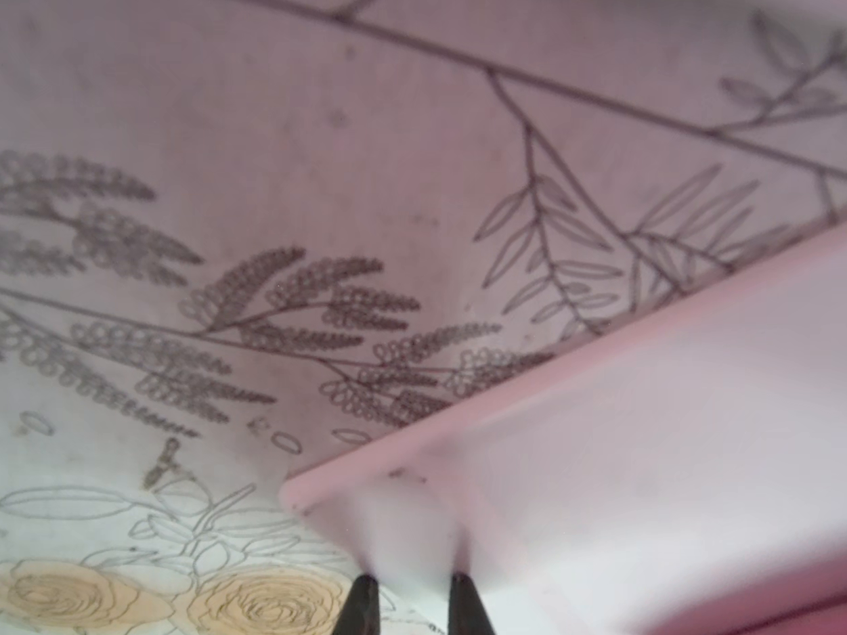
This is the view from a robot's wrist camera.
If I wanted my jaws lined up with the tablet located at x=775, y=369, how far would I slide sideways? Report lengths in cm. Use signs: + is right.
5.0

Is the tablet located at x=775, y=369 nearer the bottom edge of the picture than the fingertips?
no

